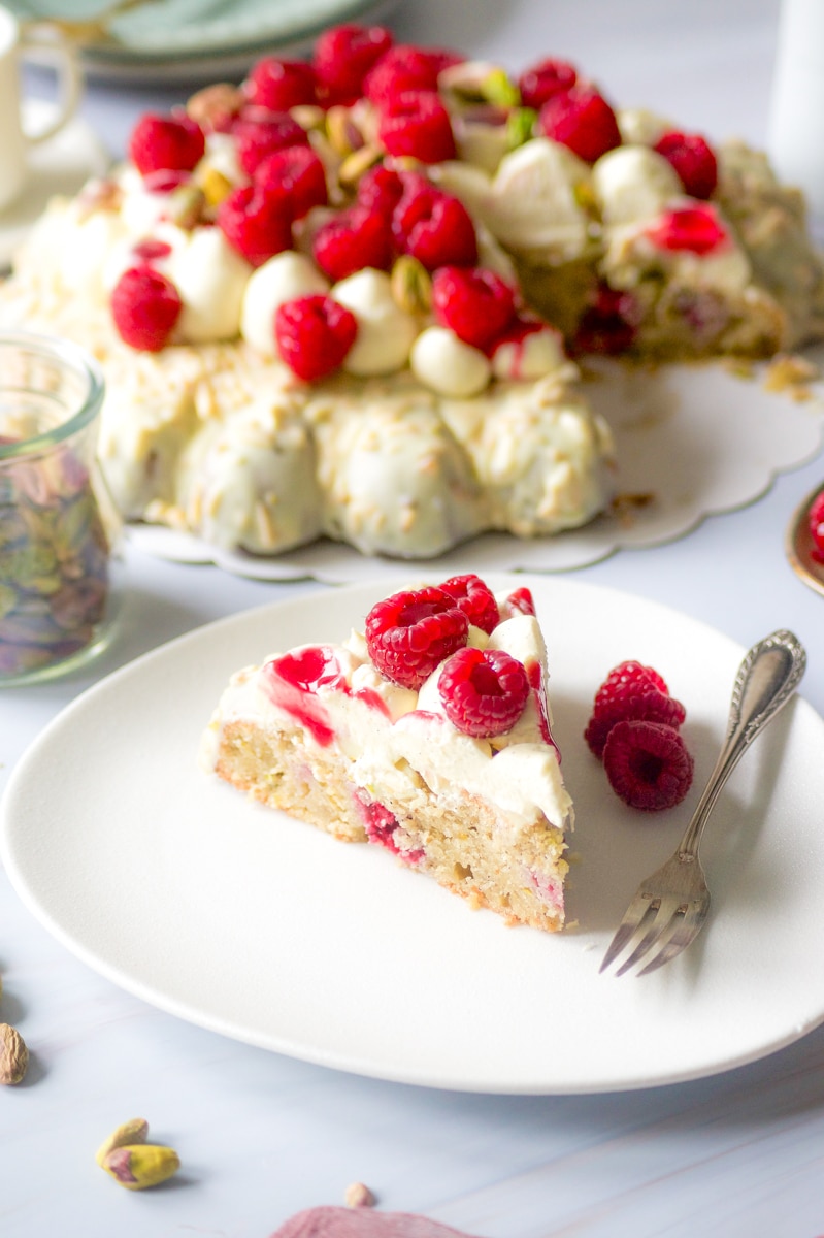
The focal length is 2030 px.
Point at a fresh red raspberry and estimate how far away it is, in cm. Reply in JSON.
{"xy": [415, 633], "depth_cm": 47.7}
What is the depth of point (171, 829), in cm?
49.8
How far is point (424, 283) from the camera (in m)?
0.63
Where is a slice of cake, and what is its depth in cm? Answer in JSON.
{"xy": [417, 744], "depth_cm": 47.8}
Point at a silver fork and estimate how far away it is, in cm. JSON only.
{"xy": [685, 874], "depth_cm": 47.1}
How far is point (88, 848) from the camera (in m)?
0.49
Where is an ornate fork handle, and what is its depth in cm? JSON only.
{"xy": [748, 717], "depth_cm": 50.6}
